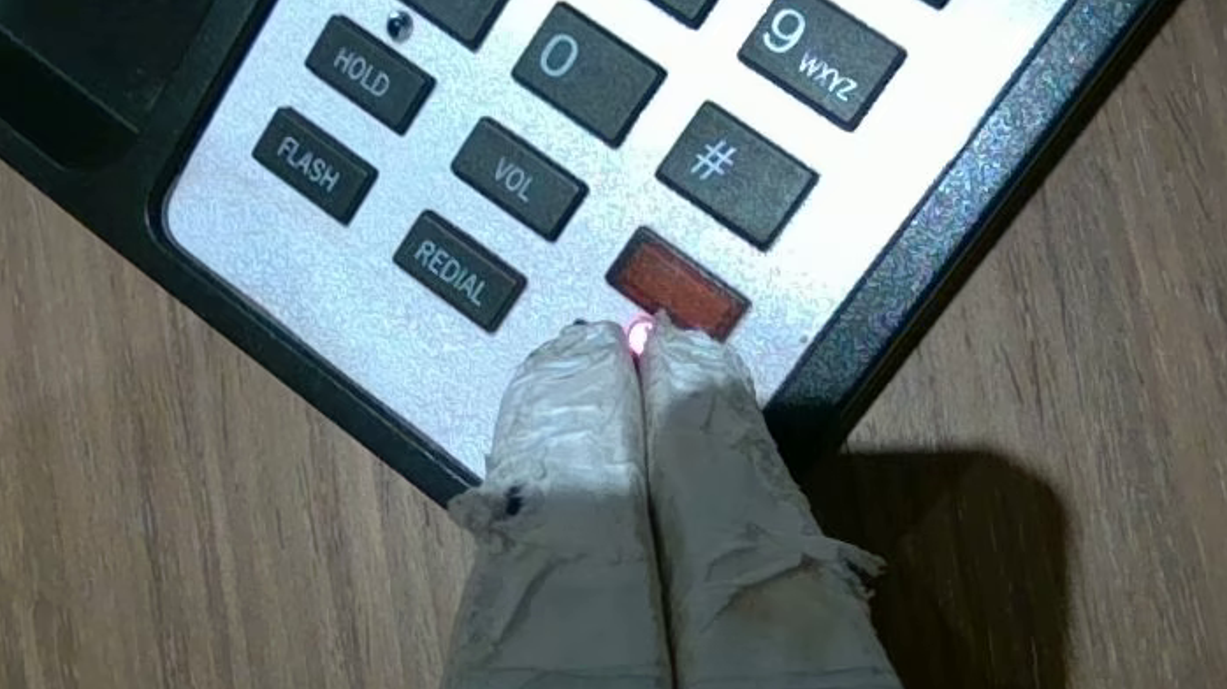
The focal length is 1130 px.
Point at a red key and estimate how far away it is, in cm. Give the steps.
Pixel: (681, 285)
Opposite edges: (622, 253), (732, 329)
Size in the image = sqrt((732 - 622)^2 + (329 - 253)^2) = 134 px
Actual size: about 1.5 cm
Depth = focal length * actual size / size in the image = 1130 * 1.5 / 134 = 12.6 cm
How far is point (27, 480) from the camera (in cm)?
18.0
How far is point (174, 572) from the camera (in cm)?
17.5
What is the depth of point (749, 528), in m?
0.090
